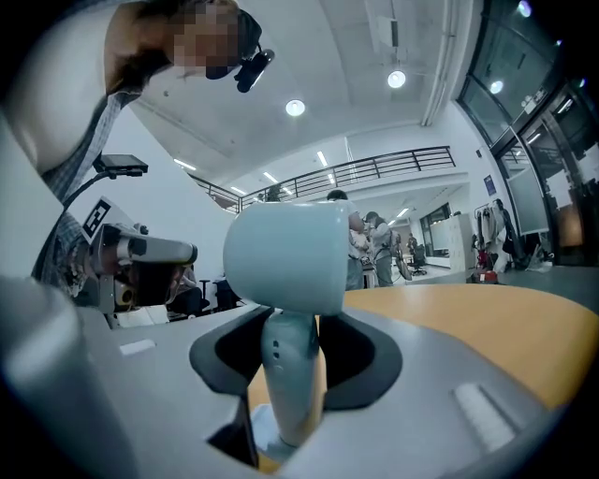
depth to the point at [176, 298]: 1.04 meters.
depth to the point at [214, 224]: 2.10 meters.
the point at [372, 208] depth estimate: 3.50 meters.
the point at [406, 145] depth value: 2.68 meters.
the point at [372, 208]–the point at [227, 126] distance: 4.65 meters.
